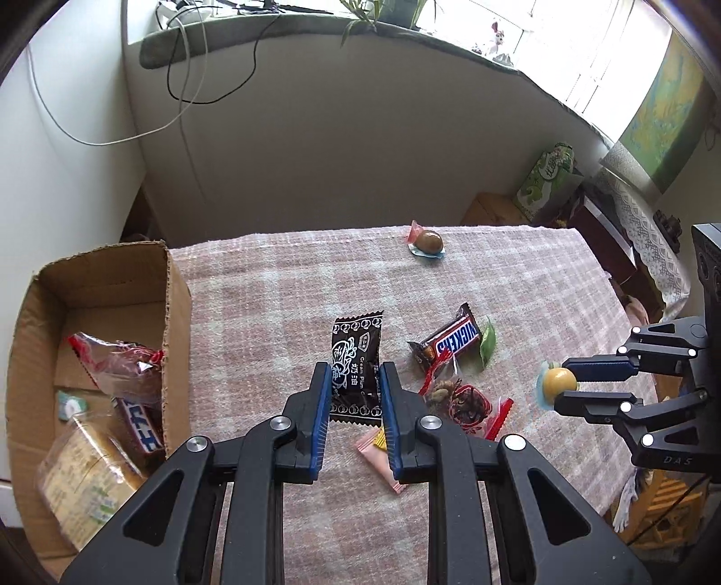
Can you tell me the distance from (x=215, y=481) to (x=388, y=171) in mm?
712

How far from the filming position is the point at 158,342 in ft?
0.57

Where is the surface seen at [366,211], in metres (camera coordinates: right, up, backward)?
(0.031, 0.246, -0.755)

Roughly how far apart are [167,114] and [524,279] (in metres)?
0.66

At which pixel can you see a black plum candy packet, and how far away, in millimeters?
(357, 360), 118 millimeters

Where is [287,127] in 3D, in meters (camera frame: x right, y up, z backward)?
(-0.139, 0.353, -0.479)

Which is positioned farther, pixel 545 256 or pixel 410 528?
pixel 545 256

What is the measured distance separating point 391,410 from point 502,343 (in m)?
0.20

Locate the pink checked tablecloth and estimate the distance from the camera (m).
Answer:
(271, 315), 0.209 m

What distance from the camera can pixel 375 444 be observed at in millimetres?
172

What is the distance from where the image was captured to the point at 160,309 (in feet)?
0.61

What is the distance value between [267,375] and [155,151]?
565mm

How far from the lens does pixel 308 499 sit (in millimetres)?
147

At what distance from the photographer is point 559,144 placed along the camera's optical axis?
0.62m

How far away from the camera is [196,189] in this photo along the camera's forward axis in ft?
1.72

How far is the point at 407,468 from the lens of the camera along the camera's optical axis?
65 millimetres

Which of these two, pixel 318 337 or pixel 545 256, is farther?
pixel 545 256

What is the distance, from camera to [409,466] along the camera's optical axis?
2.57 inches

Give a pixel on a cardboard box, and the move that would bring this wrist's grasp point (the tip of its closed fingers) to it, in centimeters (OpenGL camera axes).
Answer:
[180,306], offset (-11.8, 3.0, -3.1)

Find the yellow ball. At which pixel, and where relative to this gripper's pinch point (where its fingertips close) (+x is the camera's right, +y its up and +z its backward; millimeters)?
(559, 381), offset (127, -16, -1)
